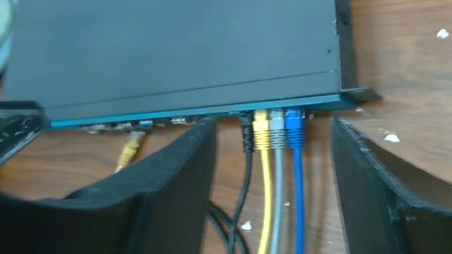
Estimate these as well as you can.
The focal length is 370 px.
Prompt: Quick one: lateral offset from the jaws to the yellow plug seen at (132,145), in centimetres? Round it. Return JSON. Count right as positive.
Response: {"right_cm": -15}

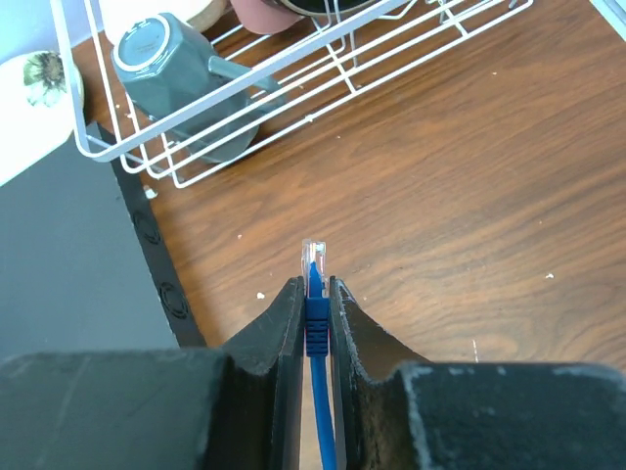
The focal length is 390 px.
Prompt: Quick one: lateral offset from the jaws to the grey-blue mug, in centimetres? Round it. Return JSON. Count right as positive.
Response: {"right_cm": -11}

